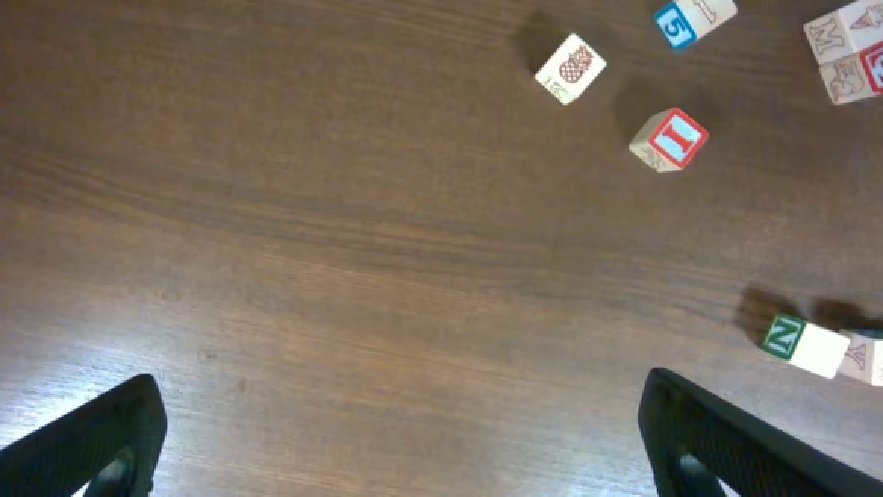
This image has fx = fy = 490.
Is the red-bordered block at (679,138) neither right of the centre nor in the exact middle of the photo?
No
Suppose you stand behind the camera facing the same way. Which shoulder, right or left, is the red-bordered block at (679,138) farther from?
Left
